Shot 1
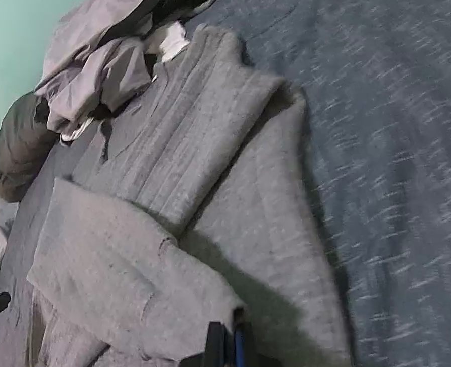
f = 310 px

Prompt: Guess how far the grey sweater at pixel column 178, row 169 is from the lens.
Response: 25.3 centimetres

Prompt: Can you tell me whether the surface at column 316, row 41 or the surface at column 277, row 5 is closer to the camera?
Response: The surface at column 316, row 41

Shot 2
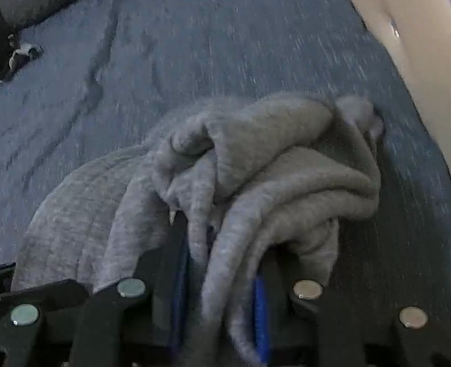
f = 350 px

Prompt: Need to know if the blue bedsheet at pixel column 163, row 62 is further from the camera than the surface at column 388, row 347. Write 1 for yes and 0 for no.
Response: 1

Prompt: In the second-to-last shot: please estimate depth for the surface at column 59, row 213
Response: 44.8 centimetres

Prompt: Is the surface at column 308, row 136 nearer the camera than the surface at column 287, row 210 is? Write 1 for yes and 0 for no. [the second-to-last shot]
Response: 0

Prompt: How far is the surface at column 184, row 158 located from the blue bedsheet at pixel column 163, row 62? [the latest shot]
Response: 41.5 centimetres

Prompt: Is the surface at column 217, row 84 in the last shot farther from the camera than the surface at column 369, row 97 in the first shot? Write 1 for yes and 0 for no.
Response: 1

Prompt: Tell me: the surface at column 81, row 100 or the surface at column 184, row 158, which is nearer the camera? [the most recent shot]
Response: The surface at column 184, row 158

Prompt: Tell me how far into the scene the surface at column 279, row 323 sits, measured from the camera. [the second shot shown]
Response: 7.7 centimetres

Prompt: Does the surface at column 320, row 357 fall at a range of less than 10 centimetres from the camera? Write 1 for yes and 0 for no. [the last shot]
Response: 1

